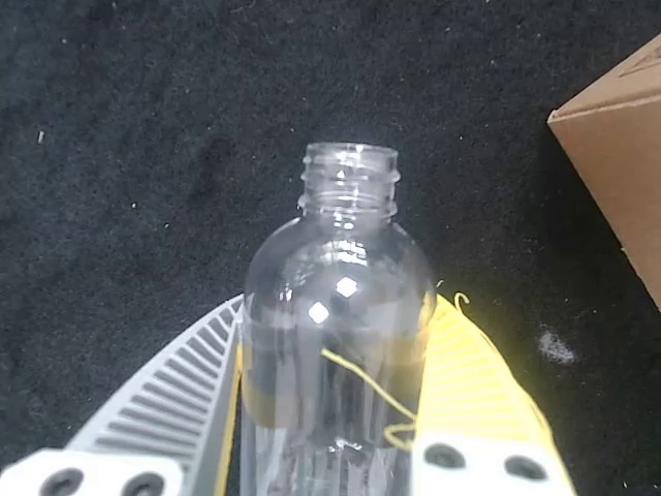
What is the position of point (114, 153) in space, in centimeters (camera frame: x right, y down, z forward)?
(-6.2, -2.7, 14.4)

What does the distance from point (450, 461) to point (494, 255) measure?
3.53 inches

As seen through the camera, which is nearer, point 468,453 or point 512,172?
point 468,453

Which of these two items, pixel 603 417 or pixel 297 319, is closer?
pixel 297 319

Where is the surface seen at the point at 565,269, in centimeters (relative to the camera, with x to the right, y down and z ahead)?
(8.1, 0.9, 15.3)

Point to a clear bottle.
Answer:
[336, 311]

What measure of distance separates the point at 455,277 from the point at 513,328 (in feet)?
0.09

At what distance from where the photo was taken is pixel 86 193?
14.5cm

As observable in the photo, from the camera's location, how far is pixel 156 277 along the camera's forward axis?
0.487 feet

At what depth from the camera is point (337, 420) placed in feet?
0.32

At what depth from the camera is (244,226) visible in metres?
0.15

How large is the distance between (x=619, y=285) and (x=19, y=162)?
0.636 feet

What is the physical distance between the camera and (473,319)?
15.4 centimetres

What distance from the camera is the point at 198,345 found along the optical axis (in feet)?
0.34

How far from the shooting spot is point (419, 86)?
5.71 inches

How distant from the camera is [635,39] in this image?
14.5 centimetres

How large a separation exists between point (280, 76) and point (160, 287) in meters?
0.07
